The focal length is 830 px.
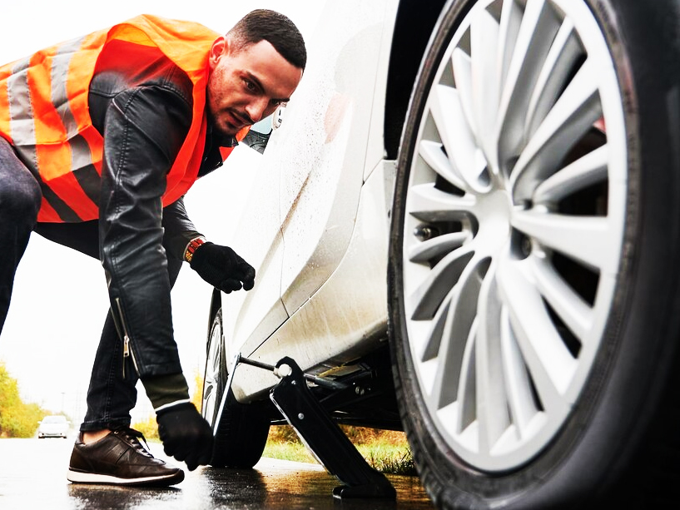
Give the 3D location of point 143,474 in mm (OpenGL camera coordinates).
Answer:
(-608, -680, -2542)

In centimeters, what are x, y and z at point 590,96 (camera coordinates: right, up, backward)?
(30, 19, -101)

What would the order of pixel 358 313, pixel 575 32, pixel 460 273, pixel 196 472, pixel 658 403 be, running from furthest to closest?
pixel 196 472 → pixel 358 313 → pixel 460 273 → pixel 575 32 → pixel 658 403

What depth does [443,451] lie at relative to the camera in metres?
1.25

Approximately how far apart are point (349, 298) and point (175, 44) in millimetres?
959

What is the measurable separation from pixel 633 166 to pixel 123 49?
5.66 ft

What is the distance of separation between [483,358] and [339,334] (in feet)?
2.51

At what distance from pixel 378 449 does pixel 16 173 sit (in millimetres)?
5113

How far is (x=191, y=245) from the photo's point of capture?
2.78 m

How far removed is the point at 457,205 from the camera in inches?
50.8

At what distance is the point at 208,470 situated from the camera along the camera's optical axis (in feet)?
12.4

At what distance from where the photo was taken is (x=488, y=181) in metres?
1.26

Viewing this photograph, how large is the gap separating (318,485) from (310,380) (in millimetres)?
664

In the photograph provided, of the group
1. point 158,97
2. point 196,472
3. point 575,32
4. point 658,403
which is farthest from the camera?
point 196,472

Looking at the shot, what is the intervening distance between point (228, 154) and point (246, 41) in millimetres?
511

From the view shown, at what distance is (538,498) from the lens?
1003 millimetres

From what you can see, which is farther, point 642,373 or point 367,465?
point 367,465

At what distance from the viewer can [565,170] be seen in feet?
3.47

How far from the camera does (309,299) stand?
2132mm

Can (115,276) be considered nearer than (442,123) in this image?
No

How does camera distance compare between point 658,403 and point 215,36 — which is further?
point 215,36

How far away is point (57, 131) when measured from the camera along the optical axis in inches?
94.5

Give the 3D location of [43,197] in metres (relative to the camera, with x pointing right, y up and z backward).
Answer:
(-0.91, 0.18, -2.51)
